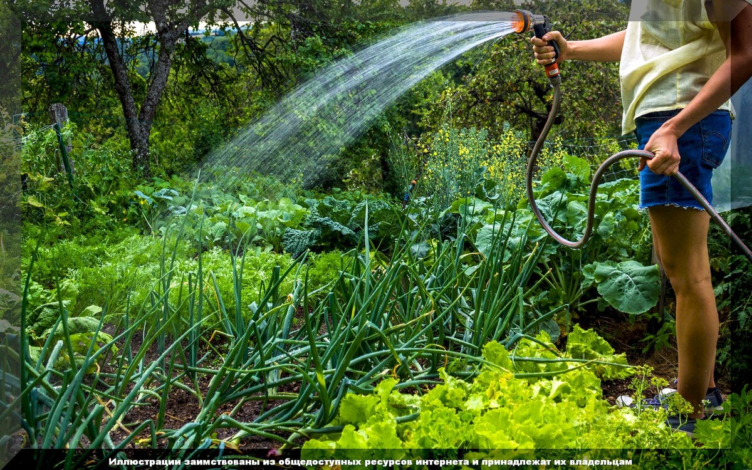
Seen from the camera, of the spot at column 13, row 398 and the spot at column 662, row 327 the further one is the spot at column 662, row 327.
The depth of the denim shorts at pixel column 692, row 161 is 2.48 m.
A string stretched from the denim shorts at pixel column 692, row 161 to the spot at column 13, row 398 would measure 1.99 m.
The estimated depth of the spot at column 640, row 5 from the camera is 2.54 m.
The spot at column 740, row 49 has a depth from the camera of 2.27 m.
